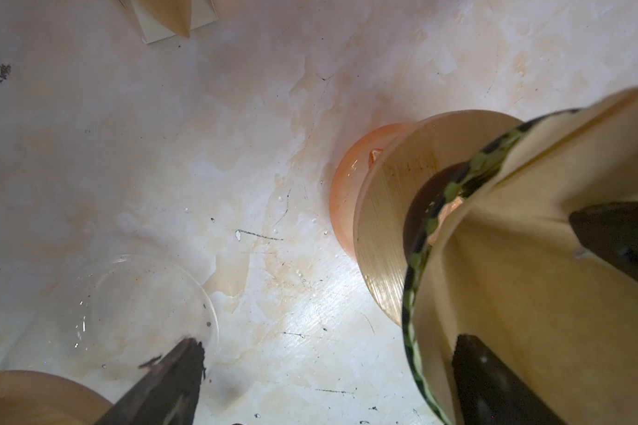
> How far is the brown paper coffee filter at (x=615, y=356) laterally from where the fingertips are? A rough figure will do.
right: 0.09 metres
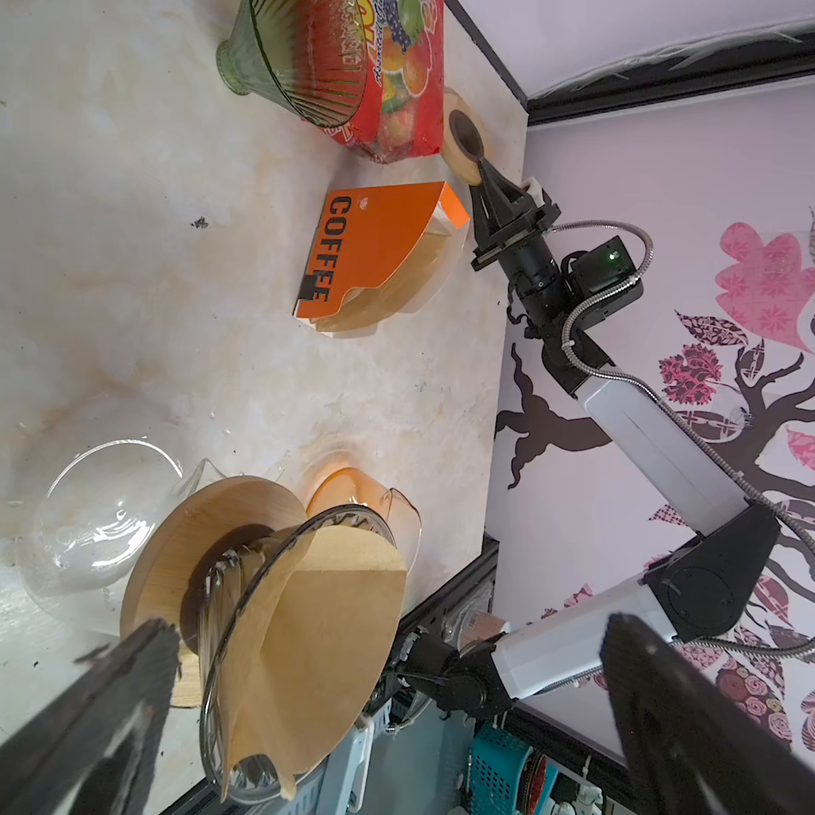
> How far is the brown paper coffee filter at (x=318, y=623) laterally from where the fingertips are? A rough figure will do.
left: 0.03 metres
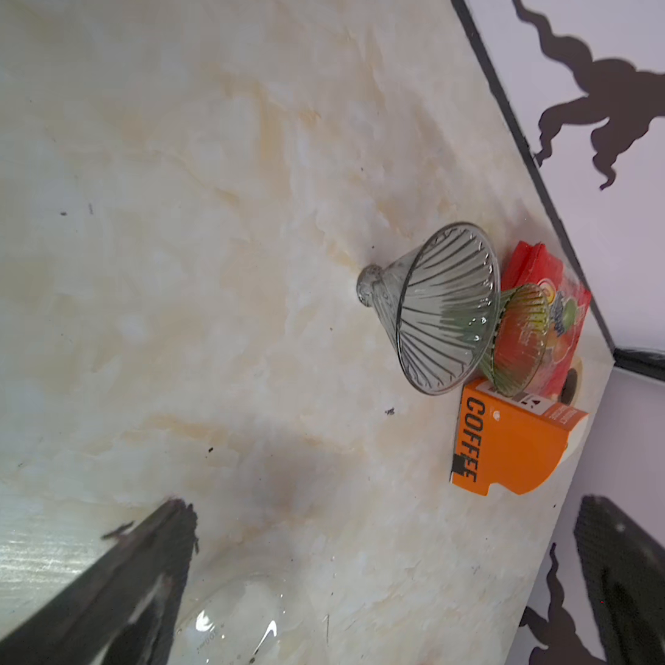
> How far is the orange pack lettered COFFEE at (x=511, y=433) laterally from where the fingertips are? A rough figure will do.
right: 0.13 metres
